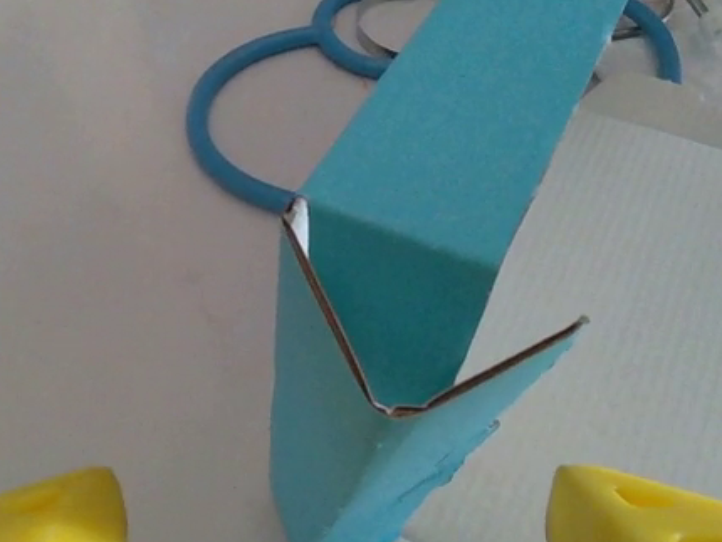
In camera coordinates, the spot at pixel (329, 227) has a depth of 3.3in.
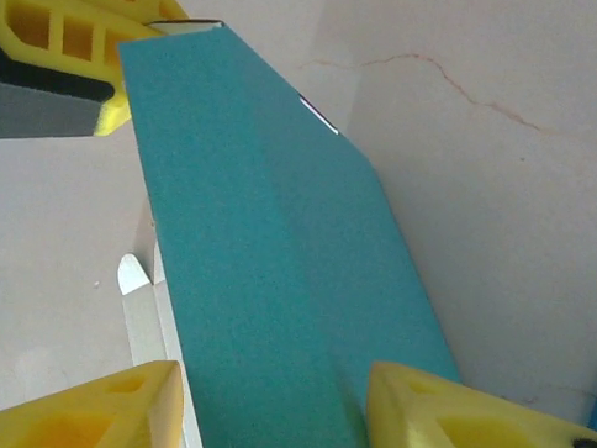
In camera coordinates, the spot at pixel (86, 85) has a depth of 4.6in.
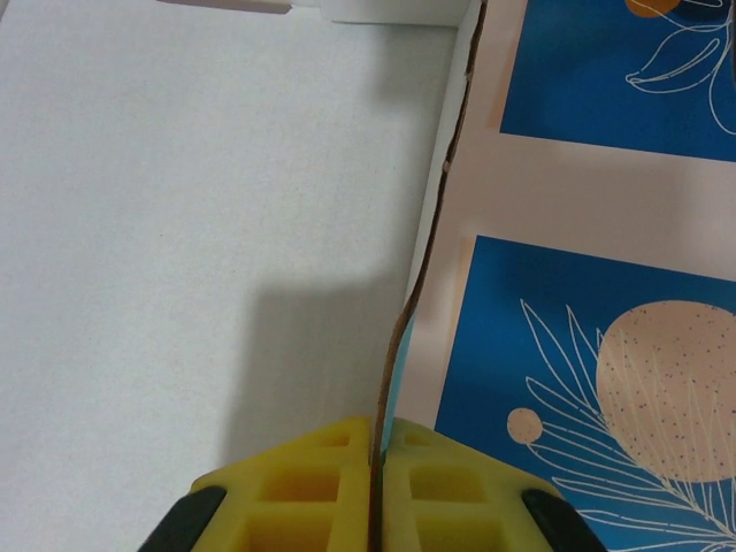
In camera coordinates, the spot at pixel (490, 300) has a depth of 19.5in.
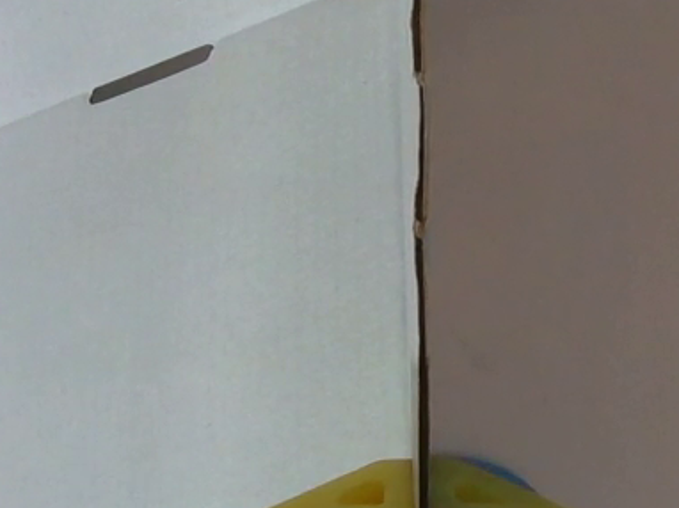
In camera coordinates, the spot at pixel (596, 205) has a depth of 12.8in.
